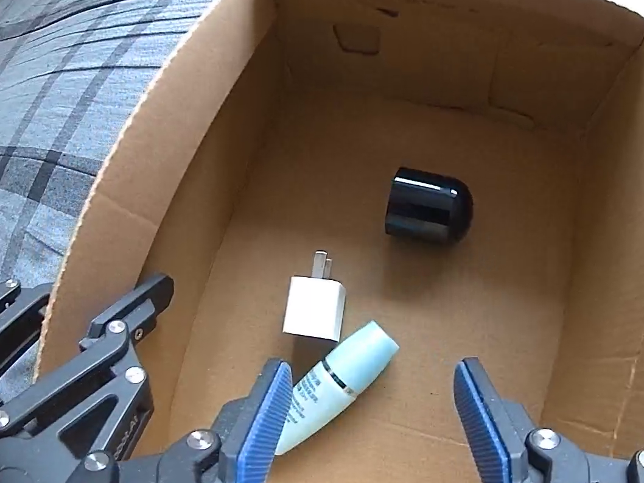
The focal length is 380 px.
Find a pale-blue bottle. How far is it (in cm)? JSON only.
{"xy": [335, 387], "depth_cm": 17.2}
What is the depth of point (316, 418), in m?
0.172
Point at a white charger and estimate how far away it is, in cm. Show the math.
Location: (316, 317)
Opposite edges: (288, 289), (344, 298)
Size in the image = sqrt((344 - 288)^2 + (298 - 289)^2) = 57 px
True size ≈ 2.9 cm
Depth = focal length * true size / size in the image = 380 * 2.9 / 57 = 19.3 cm
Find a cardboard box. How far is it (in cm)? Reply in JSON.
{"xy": [626, 274], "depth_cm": 13.3}
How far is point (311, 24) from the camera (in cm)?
19.5
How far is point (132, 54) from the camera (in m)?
0.286
